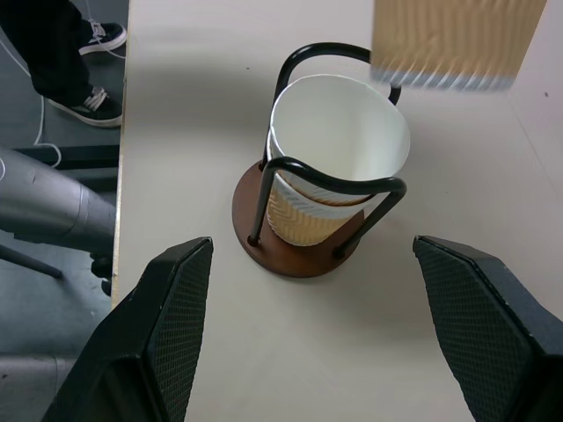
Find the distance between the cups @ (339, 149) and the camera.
0.220 m
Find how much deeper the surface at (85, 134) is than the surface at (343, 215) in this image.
0.933 m
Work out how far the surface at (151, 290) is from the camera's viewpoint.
0.069 m
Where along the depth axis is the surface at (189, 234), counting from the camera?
0.268 m
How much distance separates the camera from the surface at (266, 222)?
0.270 m
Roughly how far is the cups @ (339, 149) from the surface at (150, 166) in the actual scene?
0.158 m
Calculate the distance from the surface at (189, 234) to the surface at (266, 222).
0.060 m
